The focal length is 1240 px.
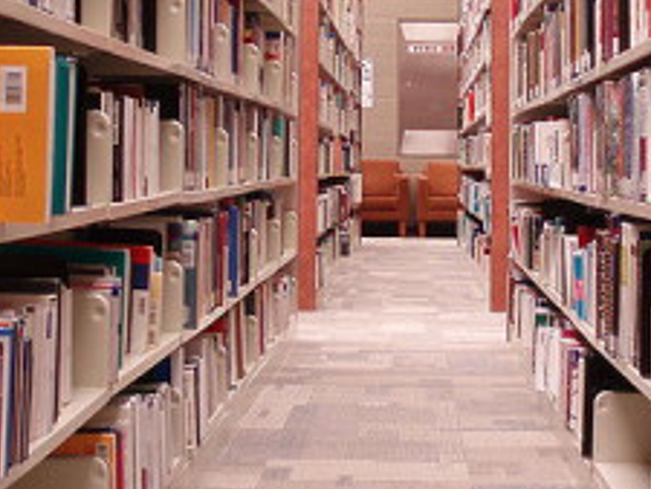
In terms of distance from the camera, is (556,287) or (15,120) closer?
(15,120)

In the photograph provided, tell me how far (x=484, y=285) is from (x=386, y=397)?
3.65 m

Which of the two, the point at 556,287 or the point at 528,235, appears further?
the point at 528,235

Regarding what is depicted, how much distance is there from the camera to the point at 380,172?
42.4 feet

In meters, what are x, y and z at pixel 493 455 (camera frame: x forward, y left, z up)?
(3.67, -0.50, -0.62)

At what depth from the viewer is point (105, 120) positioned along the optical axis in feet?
7.59

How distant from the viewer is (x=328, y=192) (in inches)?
339

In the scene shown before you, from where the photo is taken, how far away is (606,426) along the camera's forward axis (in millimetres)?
3148

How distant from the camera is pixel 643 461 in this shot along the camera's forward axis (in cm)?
316

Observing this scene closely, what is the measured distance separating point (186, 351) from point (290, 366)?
1752 millimetres

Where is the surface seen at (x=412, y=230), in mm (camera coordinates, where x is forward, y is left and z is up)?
(13396, -946, 162)

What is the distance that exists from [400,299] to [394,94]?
596 cm

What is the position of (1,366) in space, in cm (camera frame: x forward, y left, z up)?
(185, 48, -18)

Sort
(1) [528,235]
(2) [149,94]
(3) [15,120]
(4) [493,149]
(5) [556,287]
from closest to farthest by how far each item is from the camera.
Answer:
(3) [15,120] < (2) [149,94] < (5) [556,287] < (1) [528,235] < (4) [493,149]

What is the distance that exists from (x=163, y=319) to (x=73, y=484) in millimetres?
635

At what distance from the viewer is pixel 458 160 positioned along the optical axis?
41.9 feet

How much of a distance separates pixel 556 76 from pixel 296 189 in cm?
251

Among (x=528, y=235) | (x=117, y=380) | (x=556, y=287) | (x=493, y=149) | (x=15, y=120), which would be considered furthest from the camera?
(x=493, y=149)

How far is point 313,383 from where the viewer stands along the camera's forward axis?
189 inches

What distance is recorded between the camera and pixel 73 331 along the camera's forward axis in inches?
96.4

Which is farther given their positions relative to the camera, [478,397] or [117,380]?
[478,397]

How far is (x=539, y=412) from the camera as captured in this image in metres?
4.25

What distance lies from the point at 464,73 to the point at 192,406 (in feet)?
24.7
